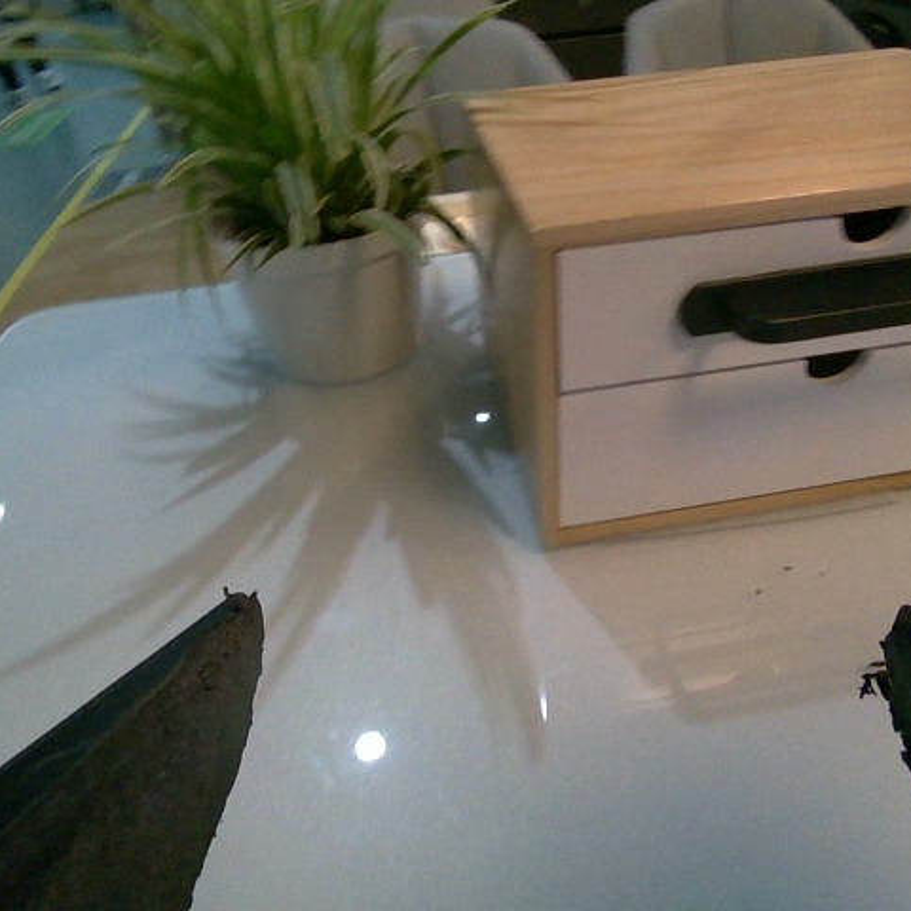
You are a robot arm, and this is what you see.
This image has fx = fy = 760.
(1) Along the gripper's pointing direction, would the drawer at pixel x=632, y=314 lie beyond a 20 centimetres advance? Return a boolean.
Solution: True
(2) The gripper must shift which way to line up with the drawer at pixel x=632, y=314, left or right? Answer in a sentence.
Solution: To reach the drawer at pixel x=632, y=314, the hand has to go right.
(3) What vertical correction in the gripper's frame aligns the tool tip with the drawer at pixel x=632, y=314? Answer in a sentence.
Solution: The TCP, moving up or down in gripper coordinates to center on the drawer at pixel x=632, y=314, needs to go 5.4 centimetres down.
